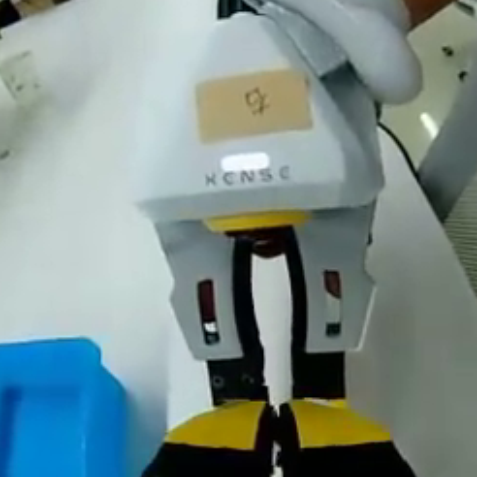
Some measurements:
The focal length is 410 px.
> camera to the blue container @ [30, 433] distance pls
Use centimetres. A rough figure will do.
21
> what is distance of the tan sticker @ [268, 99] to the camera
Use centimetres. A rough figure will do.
9
